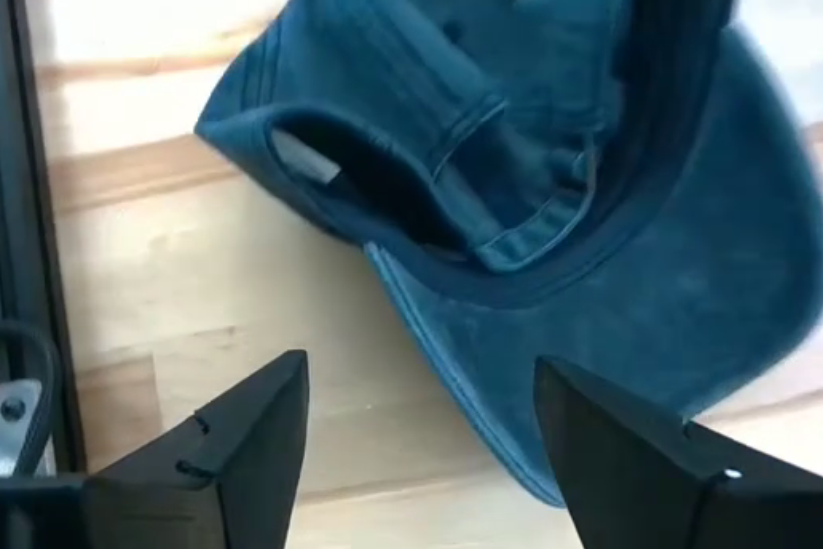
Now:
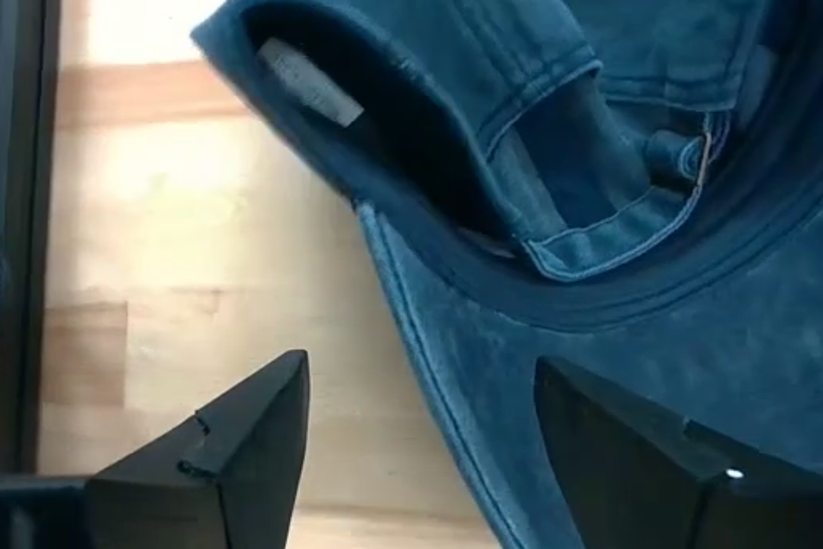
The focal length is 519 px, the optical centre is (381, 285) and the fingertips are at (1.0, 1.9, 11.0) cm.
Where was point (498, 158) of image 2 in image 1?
[441, 186]
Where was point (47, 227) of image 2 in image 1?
[63, 303]
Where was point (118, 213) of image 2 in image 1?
[126, 280]
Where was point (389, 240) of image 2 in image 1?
[391, 266]
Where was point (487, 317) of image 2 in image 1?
[463, 308]
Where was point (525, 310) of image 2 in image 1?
[487, 298]
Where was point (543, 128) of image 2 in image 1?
[471, 158]
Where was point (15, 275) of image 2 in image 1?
[48, 349]
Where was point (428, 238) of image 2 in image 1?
[412, 258]
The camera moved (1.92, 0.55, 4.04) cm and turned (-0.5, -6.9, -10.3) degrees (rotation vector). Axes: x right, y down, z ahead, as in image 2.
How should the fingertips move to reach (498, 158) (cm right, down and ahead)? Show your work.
Same point in image 1: (441, 186)
Lens distortion: small
With the camera's turn undone = (441, 186) rotated by (0.5, 6.9, 10.3) degrees = (523, 197)
Disparity in y = 197 − 158 = 39 px
Pixels from centre = 197 − 285 = -88 px
Depth = (focal length × move down − pixels from centre × move ahead) ÷ disparity = (519 × 0.55 − (-88) × 4.04) ÷ 39 = (285.45 − (-355.52)) ÷ 39 = 640.97 ÷ 39 = 16.4 cm
Right of the camera = (x − centre x) × depth ÷ focal length = (498 − 381) × 16.4 ÷ 519 = 3.7 cm
Down from the camera = (y − centre y) × depth ÷ focal length = (158 − 285) × 16.4 ÷ 519 = -4.0 cm
From the fingertips = (right, down, depth) − fingertips = (3.7, -4.0, 16.4) − (1.0, 1.9, 11.0) = (2.7, -5.9, 5.4) cm
Between the fingers? no
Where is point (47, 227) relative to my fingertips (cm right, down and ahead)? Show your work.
Same point in image 1: (63, 303)
Lens distortion: small
With the camera's turn undone = (63, 303) rotated by (0.5, 6.9, 10.3) degrees = (145, 249)
Disparity in x = 145 − 47 = 98 px
Pixels from centre = 145 − 381 = -236 px
Depth = (focal length × move right − pixels from centre × move ahead) ÷ disparity = (519 × 1.92 − (-236) × 4.04) ÷ 98 = (996.48 − (-953.44)) ÷ 98 = 1949.92 ÷ 98 = 19.9 cm
Right of the camera ≈ -13.0 cm
Down from the camera ≈ -2.3 cm
From the fingertips = (right, down, depth) − fingertips = (-13.0, -2.3, 19.9) − (1.0, 1.9, 11.0) = (-14.0, -4.2, 8.9) cm
Between the fingers? no
